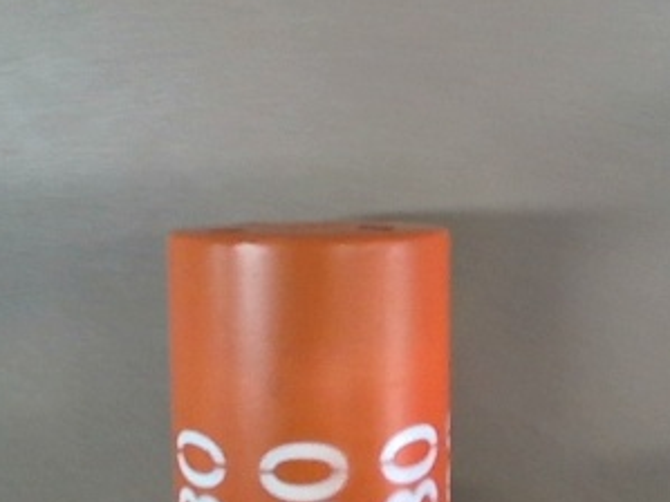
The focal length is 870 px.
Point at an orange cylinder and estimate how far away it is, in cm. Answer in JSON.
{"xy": [310, 335], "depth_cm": 12.2}
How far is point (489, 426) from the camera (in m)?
0.19
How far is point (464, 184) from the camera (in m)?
0.18
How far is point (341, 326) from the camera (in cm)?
12.2
